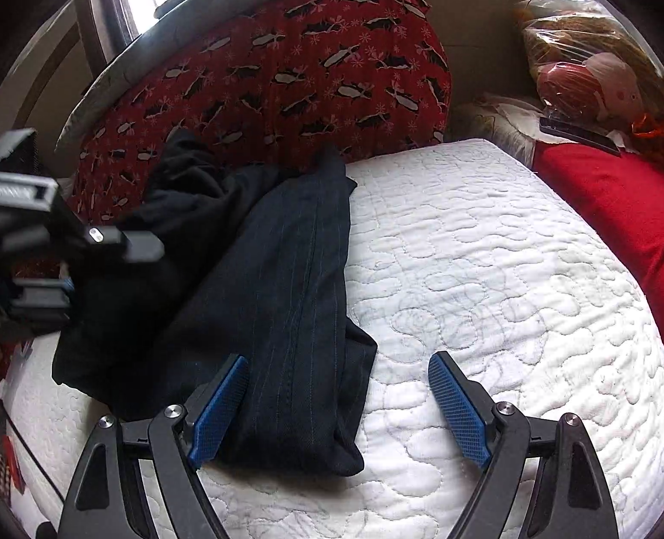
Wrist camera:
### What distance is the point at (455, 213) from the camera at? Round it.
It's about 0.21 m away.

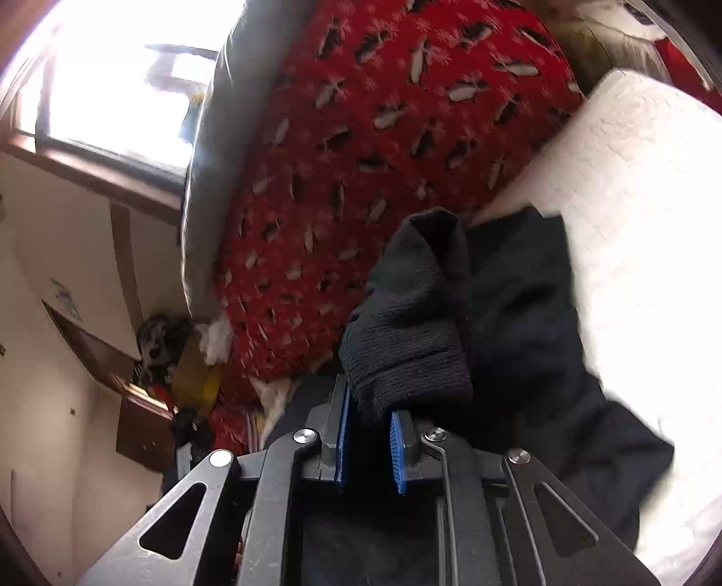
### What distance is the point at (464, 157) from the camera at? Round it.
It's about 0.32 m away.

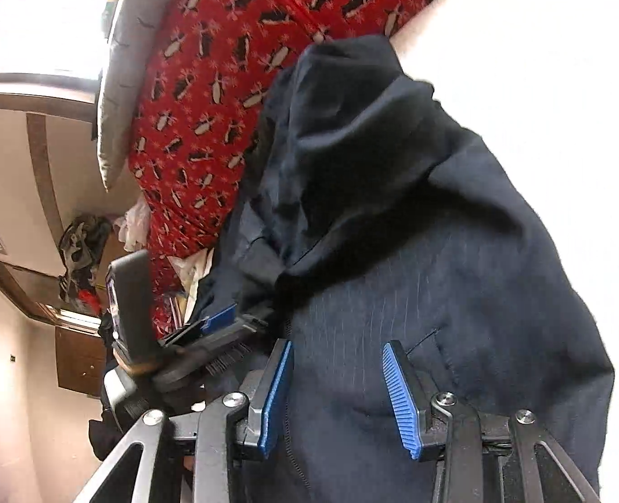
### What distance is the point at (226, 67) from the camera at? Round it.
It's about 0.37 m away.

